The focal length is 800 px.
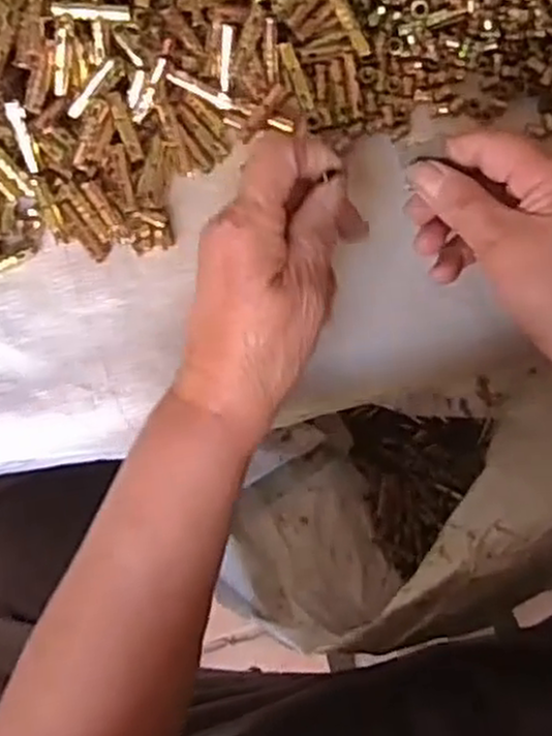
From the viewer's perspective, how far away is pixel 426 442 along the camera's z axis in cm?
71.0

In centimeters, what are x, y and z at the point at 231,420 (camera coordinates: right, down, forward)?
(-2.0, 2.4, 36.9)

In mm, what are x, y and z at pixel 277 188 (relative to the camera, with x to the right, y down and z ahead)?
(1, -81, 363)

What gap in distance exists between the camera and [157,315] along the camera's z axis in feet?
1.54

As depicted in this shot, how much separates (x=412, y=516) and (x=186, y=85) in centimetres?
41.2

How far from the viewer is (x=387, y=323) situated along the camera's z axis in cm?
60.8

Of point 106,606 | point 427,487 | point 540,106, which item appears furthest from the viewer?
point 427,487

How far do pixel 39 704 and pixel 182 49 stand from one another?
347 mm

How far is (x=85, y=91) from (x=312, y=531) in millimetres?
356

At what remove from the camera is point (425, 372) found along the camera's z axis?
61.5cm

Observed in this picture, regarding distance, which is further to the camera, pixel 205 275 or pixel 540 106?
pixel 540 106

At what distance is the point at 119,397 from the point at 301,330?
0.14 m

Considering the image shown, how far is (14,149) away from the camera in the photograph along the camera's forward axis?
1.546ft

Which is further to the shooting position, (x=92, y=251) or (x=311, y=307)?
(x=92, y=251)

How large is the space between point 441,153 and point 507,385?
26.5cm

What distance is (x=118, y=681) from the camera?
0.36 metres

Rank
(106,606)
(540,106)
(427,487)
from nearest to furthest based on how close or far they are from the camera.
(106,606) → (540,106) → (427,487)

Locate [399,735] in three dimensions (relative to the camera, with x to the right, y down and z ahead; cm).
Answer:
(5.8, 17.0, 36.7)

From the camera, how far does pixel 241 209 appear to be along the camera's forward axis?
14.25 inches

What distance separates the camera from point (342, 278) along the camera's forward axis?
600 millimetres

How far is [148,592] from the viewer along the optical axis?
1.199 ft

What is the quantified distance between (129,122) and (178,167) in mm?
36
